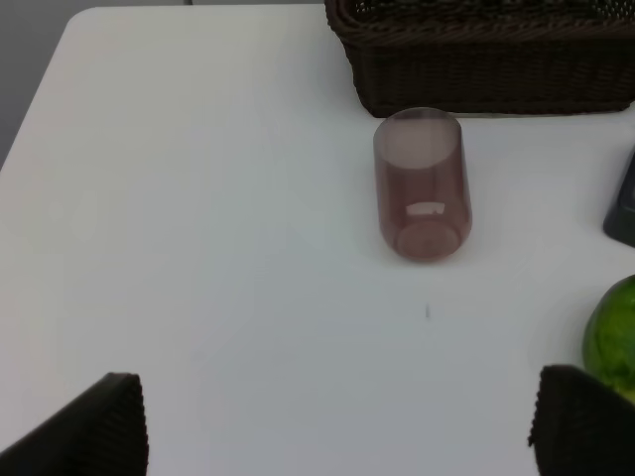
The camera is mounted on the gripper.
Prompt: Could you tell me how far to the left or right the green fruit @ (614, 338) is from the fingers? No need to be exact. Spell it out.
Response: sixteen centimetres right

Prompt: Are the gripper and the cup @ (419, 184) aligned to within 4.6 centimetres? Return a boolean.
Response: false

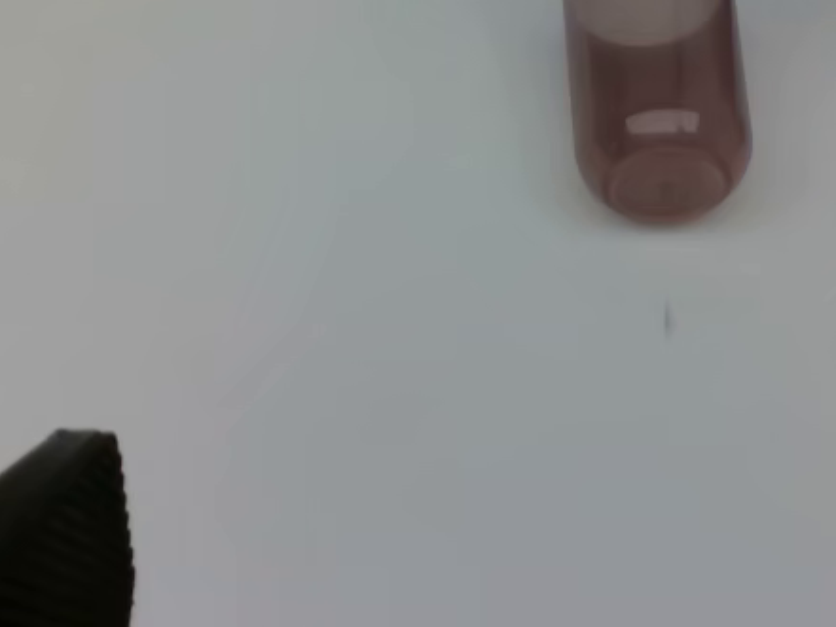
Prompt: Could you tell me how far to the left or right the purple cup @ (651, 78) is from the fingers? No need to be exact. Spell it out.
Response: six centimetres right

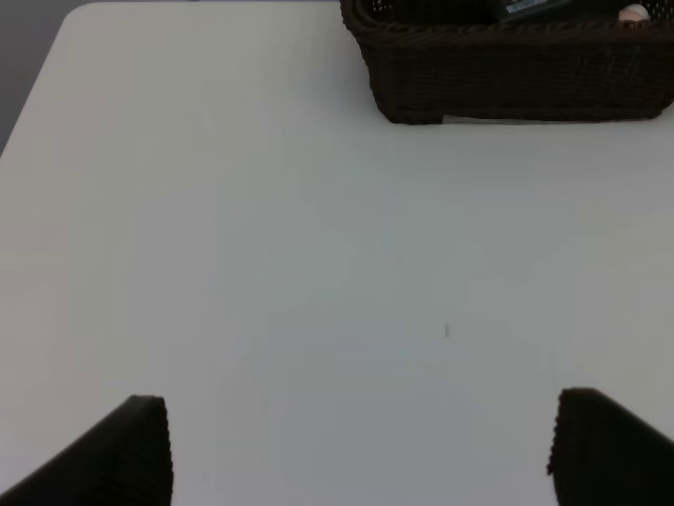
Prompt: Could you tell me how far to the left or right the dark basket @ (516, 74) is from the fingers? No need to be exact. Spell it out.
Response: thirteen centimetres right

